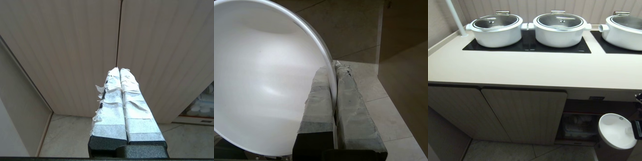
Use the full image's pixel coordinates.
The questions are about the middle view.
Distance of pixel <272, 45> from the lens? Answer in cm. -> 15.3 centimeters
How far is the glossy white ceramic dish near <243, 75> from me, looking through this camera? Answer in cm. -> 15.9 centimeters
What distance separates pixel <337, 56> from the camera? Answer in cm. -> 98.6 centimeters
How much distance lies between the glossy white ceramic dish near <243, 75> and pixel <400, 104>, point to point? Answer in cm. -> 58.2 centimeters
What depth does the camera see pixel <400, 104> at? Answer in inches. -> 23.3 inches
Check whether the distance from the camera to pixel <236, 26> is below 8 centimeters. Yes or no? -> no
